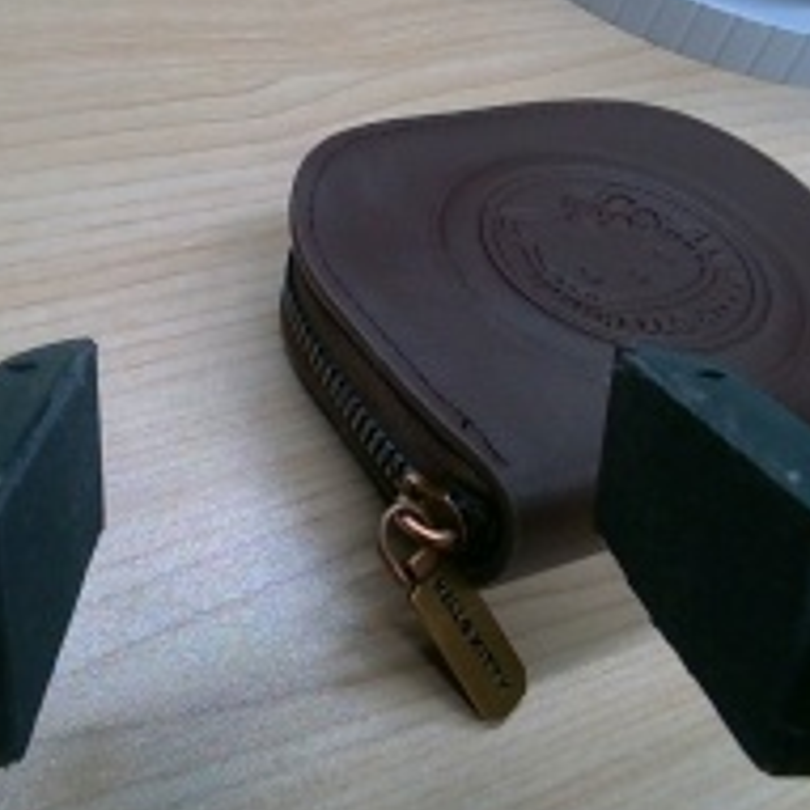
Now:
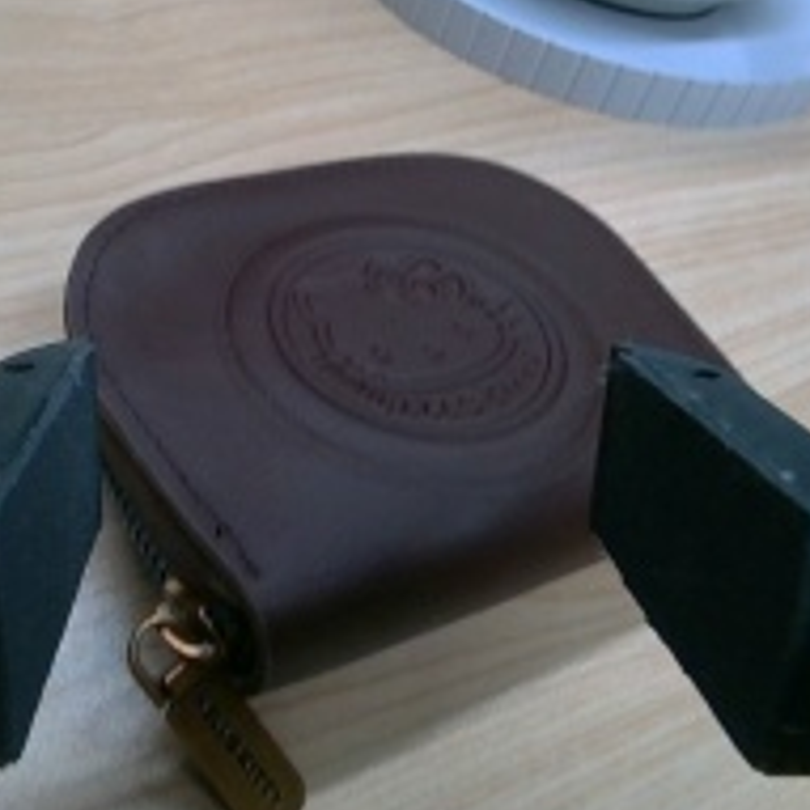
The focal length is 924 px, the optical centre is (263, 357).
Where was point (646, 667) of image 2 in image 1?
out of view
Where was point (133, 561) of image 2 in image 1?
[345, 469]
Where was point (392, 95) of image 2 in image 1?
[544, 54]
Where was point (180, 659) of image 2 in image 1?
[421, 545]
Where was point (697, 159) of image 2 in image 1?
out of view
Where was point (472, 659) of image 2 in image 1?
hidden
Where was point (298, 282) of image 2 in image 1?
[504, 209]
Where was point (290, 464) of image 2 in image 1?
[520, 369]
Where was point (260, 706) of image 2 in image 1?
[477, 603]
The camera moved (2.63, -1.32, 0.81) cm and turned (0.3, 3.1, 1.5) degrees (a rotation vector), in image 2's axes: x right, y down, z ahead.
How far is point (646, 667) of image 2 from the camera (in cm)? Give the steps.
Same point in image 1: out of view, so can't triangulate
Depth ≈ 14.8 cm
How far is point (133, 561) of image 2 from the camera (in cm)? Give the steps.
Same point in image 1: (345, 469)
Lens distortion: small
Without the rotation = (345, 469) rotated by (-0.3, -3.1, -1.5) degrees = (298, 472)
Disparity in x = 298 − 133 = 165 px
Pixels from centre = 298 − 263 = 35 px
Depth = (focal length × move right − pixels from centre × move ahead) / disparity = (924 × 2.63 − 35 × 0.81) / 165 = (2430.12 − 28.35) / 165 = 2401.77 / 165 = 14.6 cm
